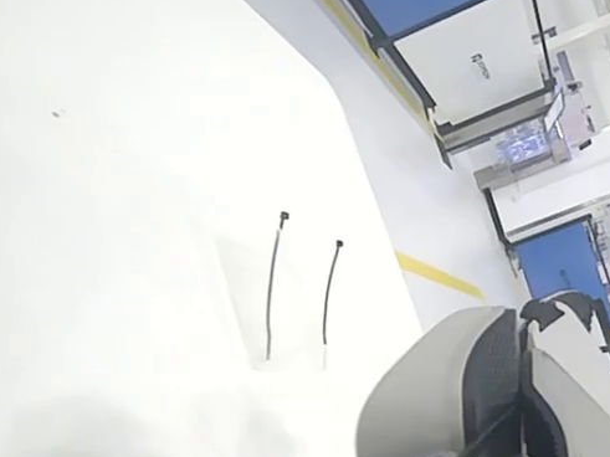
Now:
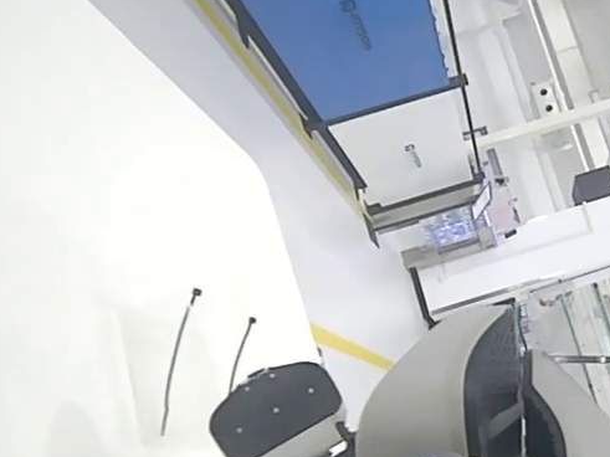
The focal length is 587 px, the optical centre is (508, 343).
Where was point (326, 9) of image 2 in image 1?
out of view
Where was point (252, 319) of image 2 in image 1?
[339, 242]
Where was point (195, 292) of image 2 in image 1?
[283, 215]
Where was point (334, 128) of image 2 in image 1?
[400, 44]
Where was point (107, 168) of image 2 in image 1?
[186, 91]
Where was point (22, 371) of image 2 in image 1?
[128, 305]
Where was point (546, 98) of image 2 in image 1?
out of view
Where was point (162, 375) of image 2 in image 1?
[261, 303]
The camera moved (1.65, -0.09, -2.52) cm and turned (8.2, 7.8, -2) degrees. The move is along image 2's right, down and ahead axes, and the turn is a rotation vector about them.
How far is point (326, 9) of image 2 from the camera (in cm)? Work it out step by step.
Match in image 1: out of view, so can't triangulate
Depth ≈ 228.3 cm
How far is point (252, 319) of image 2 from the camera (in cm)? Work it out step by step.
Match in image 1: (339, 242)
Lens distortion: small
With the camera's turn undone = (339, 242) rotated by (-8.2, -7.8, 2) degrees = (254, 317)
Shift in x = 254 - 252 = 2 px, too small to triangulate
Depth ≈ 58.5 cm
